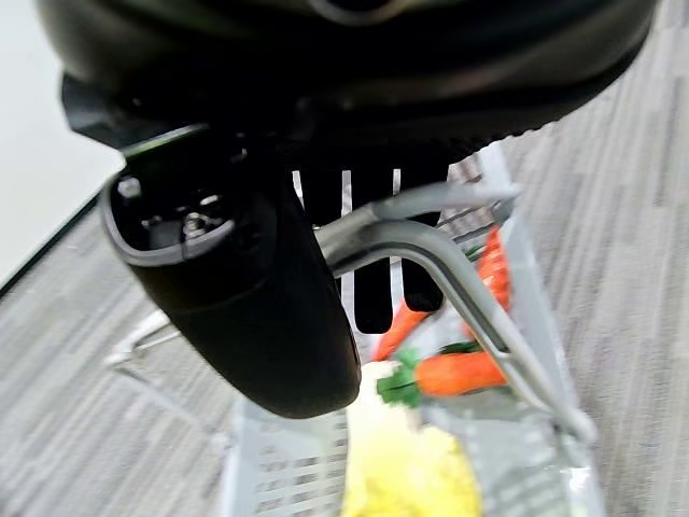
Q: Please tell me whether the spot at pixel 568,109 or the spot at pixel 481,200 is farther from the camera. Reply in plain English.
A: The spot at pixel 481,200 is deeper.
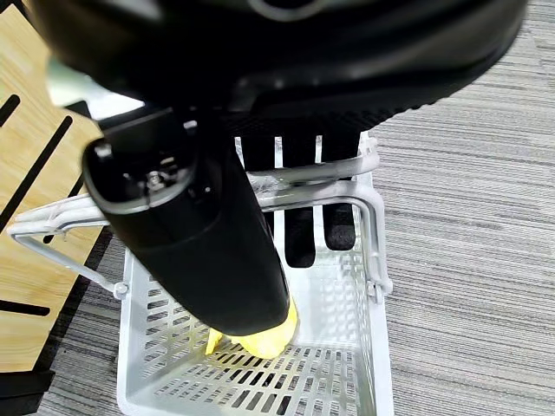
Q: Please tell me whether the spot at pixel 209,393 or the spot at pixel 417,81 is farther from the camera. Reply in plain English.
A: The spot at pixel 209,393 is deeper.
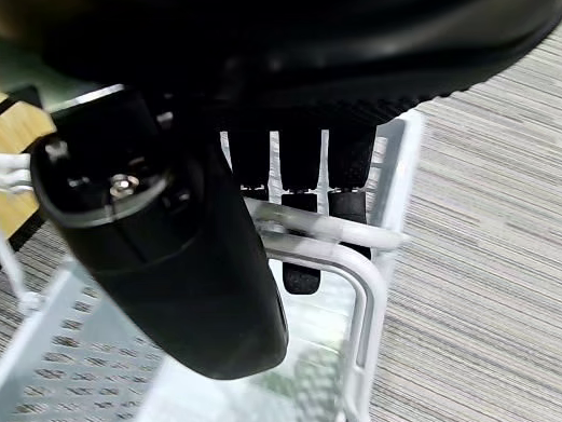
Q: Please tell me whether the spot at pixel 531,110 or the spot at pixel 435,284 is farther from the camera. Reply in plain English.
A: The spot at pixel 531,110 is deeper.
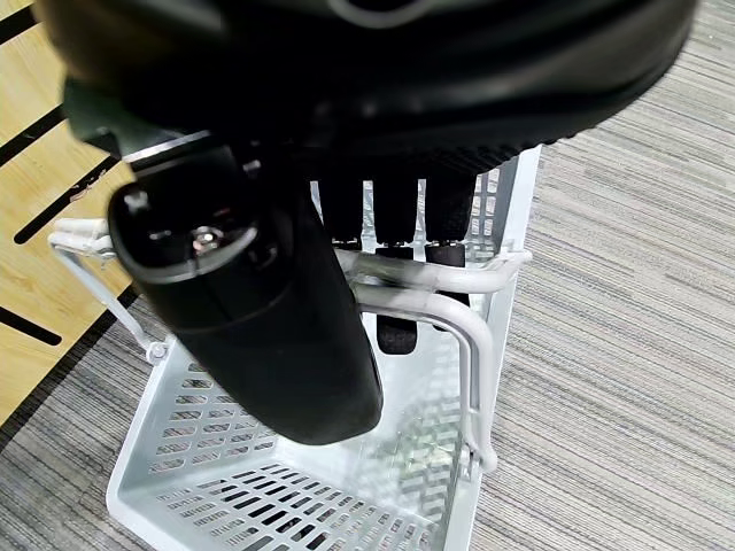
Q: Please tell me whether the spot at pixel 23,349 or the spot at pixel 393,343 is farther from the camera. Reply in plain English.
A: The spot at pixel 23,349 is deeper.
